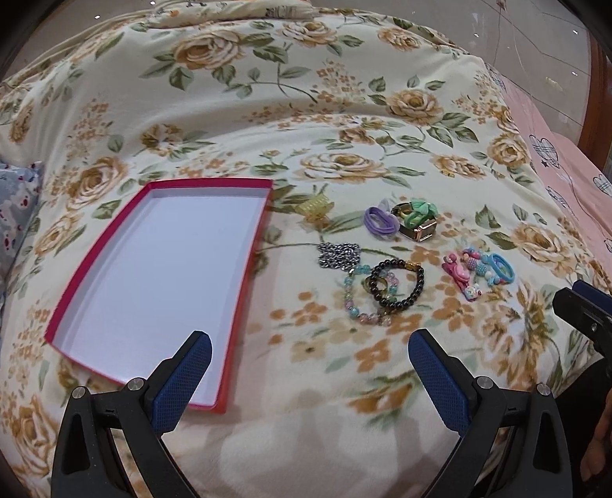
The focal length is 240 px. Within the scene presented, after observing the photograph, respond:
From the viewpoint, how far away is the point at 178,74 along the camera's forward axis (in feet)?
1.288

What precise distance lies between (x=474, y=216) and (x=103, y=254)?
530mm

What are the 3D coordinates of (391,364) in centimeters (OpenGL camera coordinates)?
(6.3, -8.4, -15.7)

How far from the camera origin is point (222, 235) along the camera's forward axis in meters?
0.280

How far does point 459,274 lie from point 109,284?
391 millimetres

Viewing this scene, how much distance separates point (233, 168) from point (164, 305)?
0.282m

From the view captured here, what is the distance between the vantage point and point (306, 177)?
1.228 ft

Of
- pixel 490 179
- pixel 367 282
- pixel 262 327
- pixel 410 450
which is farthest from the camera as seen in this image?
pixel 490 179

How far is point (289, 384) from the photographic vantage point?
0.518 ft

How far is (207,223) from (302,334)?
195 mm

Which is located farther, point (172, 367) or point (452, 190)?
point (452, 190)

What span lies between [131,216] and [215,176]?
16.6 cm

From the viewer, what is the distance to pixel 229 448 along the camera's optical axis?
0.100m

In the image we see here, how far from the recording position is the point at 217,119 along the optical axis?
0.481 metres

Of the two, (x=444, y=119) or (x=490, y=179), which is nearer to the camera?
(x=490, y=179)

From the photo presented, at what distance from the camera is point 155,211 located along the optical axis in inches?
12.37

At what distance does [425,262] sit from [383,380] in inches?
5.76

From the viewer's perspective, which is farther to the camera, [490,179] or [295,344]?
[490,179]

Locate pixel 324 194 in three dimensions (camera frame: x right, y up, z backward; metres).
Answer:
(0.027, 0.079, -0.345)

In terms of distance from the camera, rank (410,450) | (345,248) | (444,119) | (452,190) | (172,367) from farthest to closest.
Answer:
(444,119)
(452,190)
(345,248)
(410,450)
(172,367)

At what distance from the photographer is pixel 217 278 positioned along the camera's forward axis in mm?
233

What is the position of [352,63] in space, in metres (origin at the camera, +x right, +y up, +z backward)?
(0.123, 0.510, -0.512)

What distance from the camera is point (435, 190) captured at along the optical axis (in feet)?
1.169
